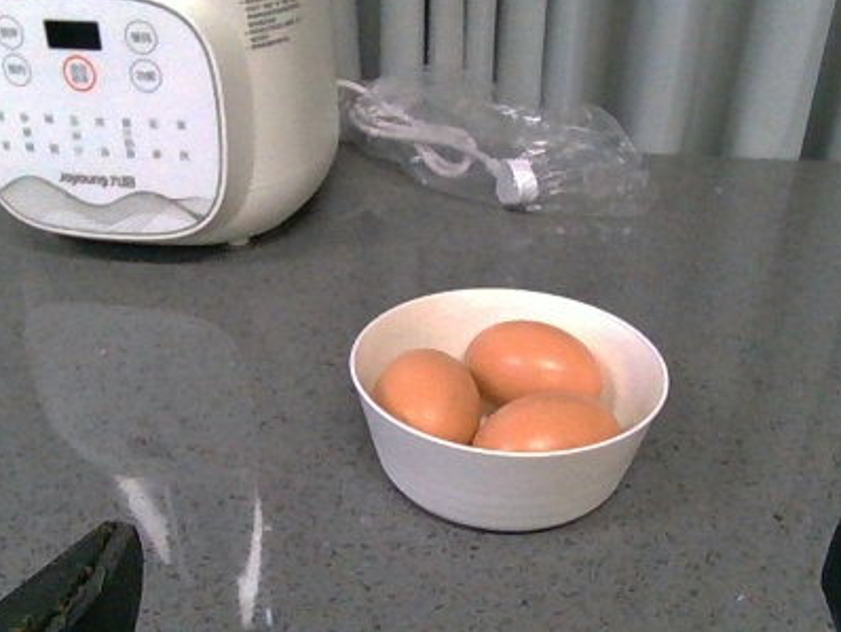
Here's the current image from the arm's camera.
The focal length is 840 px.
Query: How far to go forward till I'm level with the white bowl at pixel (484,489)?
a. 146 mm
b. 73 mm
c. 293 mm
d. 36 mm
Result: a.
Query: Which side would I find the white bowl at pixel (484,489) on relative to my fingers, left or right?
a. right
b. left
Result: a.
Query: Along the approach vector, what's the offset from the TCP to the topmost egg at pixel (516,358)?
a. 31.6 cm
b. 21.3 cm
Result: b.
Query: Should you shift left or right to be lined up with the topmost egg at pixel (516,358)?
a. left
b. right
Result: b.
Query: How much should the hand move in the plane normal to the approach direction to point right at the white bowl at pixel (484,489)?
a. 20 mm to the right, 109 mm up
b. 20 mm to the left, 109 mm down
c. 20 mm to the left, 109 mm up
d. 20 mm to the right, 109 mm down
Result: d.
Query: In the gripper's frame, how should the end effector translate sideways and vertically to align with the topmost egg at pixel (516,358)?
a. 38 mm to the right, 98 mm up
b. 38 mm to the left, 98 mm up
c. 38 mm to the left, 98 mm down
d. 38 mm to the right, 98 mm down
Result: d.
